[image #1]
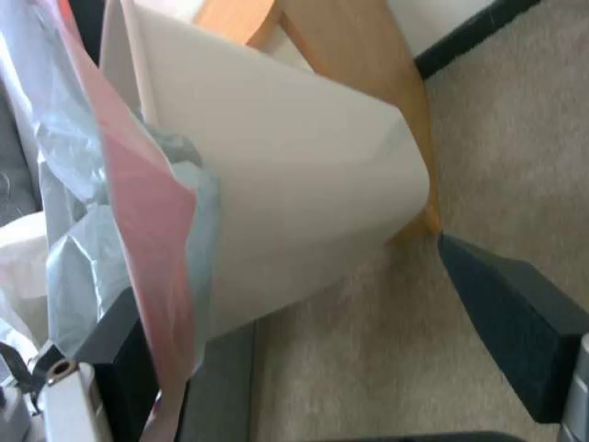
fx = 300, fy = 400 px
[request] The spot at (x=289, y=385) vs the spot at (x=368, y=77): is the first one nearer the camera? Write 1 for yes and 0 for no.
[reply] 0
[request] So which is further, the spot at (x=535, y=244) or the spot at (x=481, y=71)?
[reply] spot at (x=481, y=71)
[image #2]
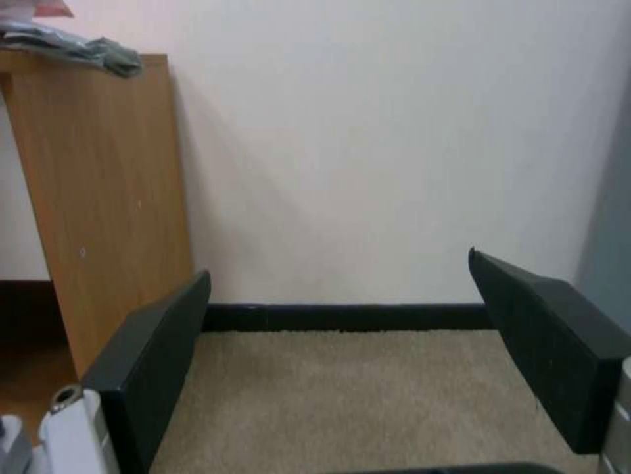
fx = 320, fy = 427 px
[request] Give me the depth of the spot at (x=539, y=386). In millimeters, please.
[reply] 88
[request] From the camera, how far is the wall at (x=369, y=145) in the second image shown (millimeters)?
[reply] 606
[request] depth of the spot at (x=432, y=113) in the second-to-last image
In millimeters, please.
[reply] 667
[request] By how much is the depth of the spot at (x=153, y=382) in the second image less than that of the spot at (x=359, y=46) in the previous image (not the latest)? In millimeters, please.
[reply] 374
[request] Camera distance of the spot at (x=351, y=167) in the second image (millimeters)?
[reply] 618
